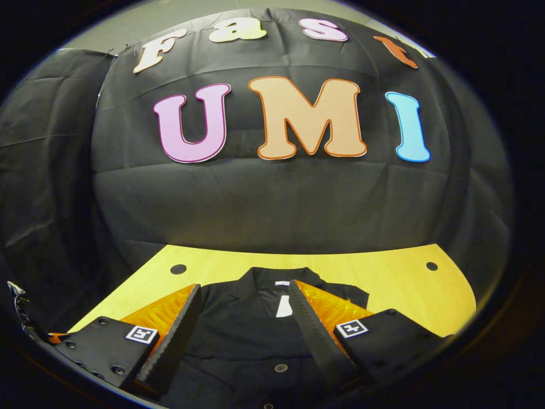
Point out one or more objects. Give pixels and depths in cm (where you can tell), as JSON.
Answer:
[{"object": "table", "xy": [390, 278], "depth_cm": 42.9}, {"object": "collar", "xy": [282, 277], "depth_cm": 48.0}, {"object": "button", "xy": [280, 368]}]

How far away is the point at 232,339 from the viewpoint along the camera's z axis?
271 millimetres

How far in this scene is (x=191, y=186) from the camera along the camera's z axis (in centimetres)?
60.4

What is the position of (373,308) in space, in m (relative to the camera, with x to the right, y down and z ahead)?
(0.255, 0.261, 0.328)

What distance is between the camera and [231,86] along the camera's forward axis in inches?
19.20

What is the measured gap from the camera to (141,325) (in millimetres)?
60

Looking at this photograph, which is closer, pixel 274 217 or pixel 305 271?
pixel 305 271

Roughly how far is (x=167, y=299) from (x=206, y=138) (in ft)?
1.90

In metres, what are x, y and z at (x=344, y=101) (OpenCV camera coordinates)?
(0.243, -0.369, 0.479)

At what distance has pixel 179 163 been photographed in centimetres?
58.4

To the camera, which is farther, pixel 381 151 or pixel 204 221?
pixel 204 221

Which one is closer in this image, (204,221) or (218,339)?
(218,339)

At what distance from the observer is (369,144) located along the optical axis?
1.708 feet

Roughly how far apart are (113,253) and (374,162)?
1343mm

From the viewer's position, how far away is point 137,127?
0.54 metres

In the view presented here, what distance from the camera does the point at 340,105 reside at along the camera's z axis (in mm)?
486

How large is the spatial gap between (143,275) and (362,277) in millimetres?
673

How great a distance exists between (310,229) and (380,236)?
0.28 metres
